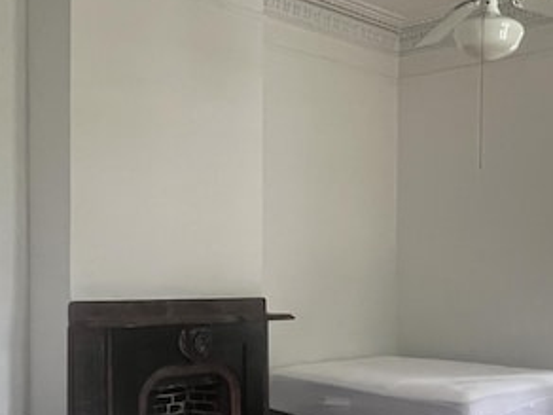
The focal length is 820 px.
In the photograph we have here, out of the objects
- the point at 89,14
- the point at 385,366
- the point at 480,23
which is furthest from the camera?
the point at 385,366

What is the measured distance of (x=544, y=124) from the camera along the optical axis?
212 inches

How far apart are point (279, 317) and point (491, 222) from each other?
1.75 meters

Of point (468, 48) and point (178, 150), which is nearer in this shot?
point (468, 48)

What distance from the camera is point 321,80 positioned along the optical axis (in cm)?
582

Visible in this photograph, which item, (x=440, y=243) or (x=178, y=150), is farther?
(x=440, y=243)

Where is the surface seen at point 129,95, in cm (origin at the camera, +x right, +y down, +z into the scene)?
(-73, -55, 437)

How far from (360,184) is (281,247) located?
2.96ft

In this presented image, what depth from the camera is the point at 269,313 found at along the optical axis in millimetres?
5188

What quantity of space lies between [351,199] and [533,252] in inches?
54.0

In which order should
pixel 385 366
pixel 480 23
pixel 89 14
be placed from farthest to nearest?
pixel 385 366, pixel 89 14, pixel 480 23

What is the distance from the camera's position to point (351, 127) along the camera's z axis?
6.01 metres

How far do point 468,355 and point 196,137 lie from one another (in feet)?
8.43

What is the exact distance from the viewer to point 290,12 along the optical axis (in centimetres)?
563

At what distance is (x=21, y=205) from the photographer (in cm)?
441

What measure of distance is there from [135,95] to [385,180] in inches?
95.4

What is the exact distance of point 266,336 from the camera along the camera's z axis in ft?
15.6

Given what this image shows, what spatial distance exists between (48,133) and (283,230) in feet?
5.74

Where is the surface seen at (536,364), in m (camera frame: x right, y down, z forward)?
(1.76, 1.06, 5.30)

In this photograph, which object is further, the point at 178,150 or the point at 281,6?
the point at 281,6

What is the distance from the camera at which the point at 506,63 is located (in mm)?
5633

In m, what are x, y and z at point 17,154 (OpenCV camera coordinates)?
(-1.29, -0.25, 4.44)

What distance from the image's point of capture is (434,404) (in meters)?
4.25
